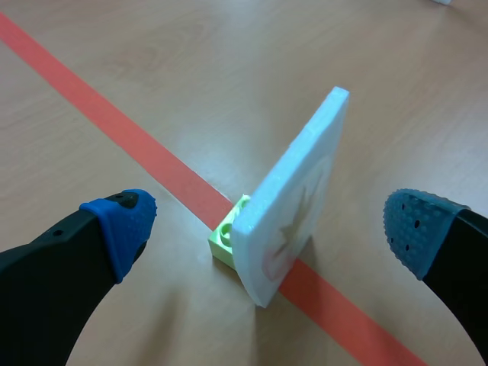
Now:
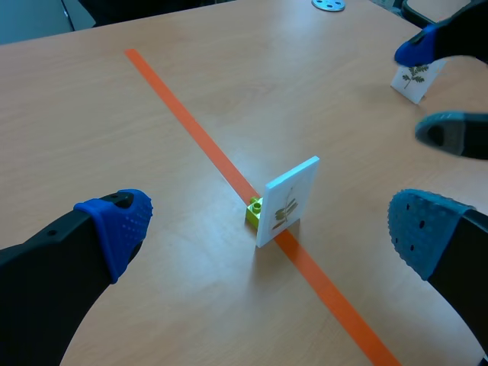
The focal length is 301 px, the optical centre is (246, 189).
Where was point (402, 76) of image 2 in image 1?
out of view
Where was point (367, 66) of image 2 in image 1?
out of view
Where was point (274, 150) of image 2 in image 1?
[250, 119]
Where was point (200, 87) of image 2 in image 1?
[102, 38]
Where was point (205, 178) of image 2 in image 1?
hidden
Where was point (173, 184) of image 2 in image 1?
hidden
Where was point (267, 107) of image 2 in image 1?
[221, 49]
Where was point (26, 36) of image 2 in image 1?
out of view
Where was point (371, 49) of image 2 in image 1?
out of view
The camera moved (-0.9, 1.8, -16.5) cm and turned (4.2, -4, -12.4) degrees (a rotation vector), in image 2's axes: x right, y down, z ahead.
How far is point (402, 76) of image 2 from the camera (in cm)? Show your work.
In image 1: out of view, so can't triangulate
Depth ≈ 47.0 cm
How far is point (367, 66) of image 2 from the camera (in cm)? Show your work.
In image 1: out of view, so can't triangulate
Depth ≈ 49.1 cm
